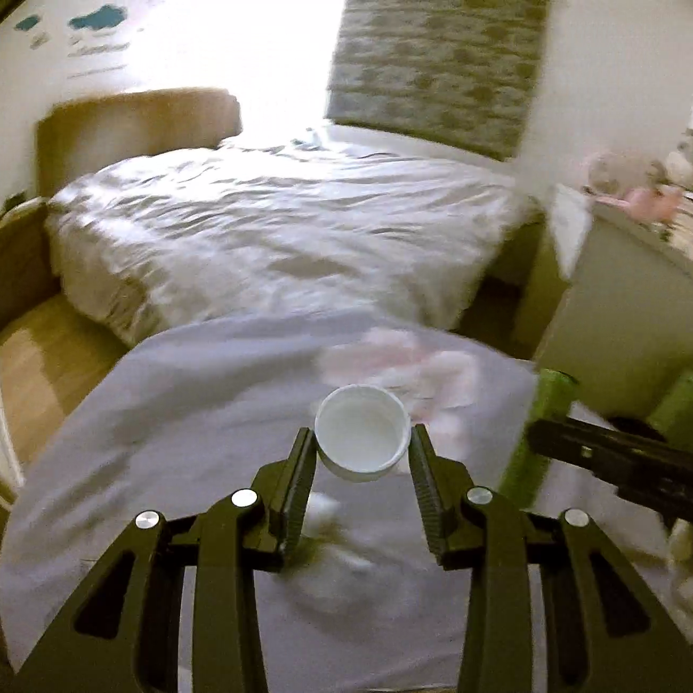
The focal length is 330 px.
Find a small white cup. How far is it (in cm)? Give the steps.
Pixel: (362, 437)
Edge pixels: (356, 481), (368, 385)
Size in the image = √((368 − 356)² + (481 − 385)²) = 97 px
Physical size ≈ 3.8 cm
Depth = focal length × physical size / size in the image = 330 × 3.8 / 97 = 12.9 cm
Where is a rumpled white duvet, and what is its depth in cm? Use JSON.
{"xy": [274, 235], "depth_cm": 67.7}
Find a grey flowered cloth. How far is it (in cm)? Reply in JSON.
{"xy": [168, 453], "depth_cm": 20.6}
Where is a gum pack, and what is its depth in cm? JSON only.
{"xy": [525, 466], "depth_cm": 16.2}
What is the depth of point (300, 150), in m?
1.78
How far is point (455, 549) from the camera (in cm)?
6.3
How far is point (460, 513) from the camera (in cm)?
7.4
